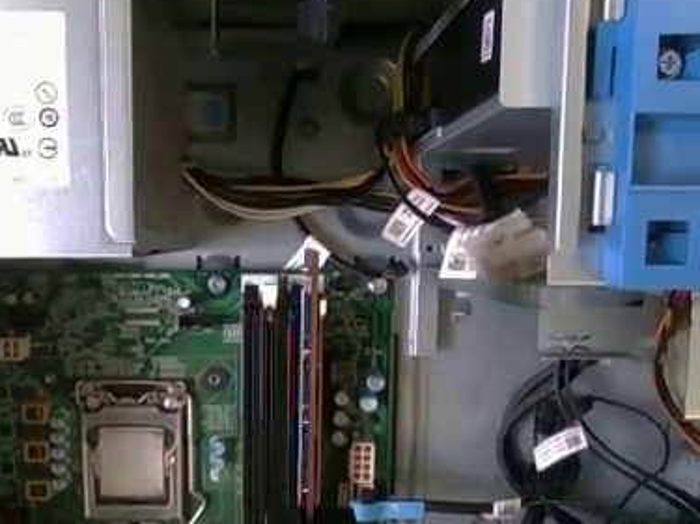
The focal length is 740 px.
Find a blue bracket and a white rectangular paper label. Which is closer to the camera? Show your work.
Blue bracket: at (697, 64), depth ~ 17.3 cm
White rectangular paper label: at (570, 441), depth ~ 31.4 cm
Depths: 17.3 < 31.4
Closer to the camera: blue bracket
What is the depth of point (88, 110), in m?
0.185
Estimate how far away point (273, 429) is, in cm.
33.5
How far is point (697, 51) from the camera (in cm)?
17.3
